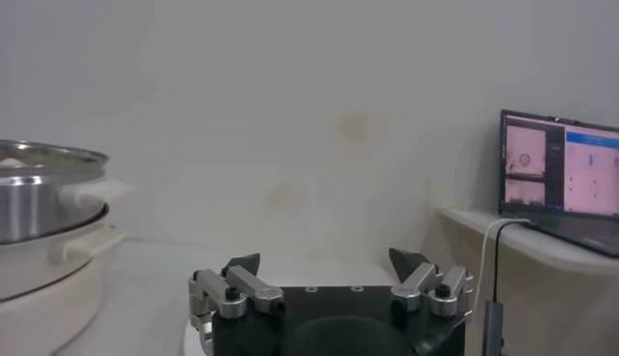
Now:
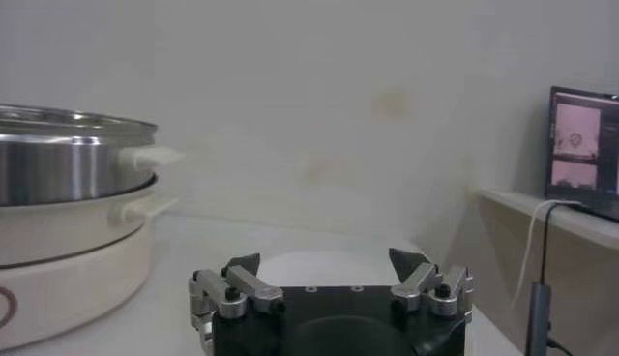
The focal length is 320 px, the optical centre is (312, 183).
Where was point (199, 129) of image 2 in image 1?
[162, 155]
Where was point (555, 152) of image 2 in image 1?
[507, 171]
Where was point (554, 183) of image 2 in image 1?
[507, 201]
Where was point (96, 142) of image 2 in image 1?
[37, 181]
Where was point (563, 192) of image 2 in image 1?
[516, 209]
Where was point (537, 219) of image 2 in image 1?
[489, 238]
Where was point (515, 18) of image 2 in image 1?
[465, 48]
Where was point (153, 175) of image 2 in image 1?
[103, 207]
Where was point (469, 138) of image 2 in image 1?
[428, 160]
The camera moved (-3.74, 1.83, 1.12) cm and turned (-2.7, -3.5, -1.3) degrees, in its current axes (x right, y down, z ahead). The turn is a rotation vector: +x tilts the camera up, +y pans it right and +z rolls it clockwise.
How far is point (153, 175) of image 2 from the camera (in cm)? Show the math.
Match in image 1: (103, 207)
Lens distortion: small
With the camera's turn undone = (103, 207) rotated by (2.7, 3.5, 1.3) degrees = (130, 187)
Parallax in x = 130 − 153 = -23 px
Pixels from centre = 130 − 312 = -182 px
Depth = (focal length × move right − pixels from centre × move ahead) / parallax = (320 × (-3.74) − (-182) × 1.12) / (-23) = (-1196.8 − (-203.84)) / (-23) = -992.96 / (-23) = 43.2 cm
